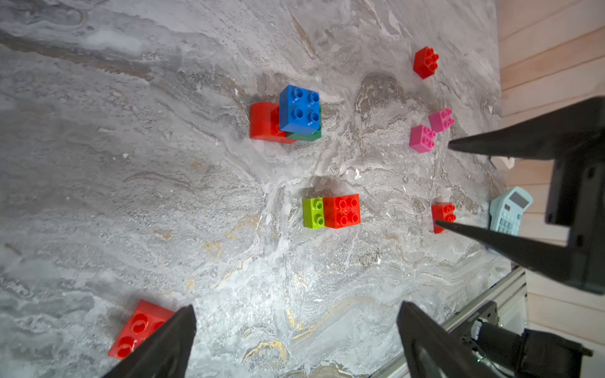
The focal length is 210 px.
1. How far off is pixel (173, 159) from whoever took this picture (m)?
around 0.184 meters
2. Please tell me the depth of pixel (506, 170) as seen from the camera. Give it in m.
around 0.523 meters
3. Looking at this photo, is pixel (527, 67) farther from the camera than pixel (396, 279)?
yes
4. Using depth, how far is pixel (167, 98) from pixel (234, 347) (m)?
around 0.223 meters
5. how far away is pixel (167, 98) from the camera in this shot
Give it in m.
around 0.183 meters
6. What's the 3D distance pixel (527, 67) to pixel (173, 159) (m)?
around 0.809 meters
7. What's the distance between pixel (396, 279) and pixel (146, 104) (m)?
around 0.364 meters
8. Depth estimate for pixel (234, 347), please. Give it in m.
around 0.205 meters
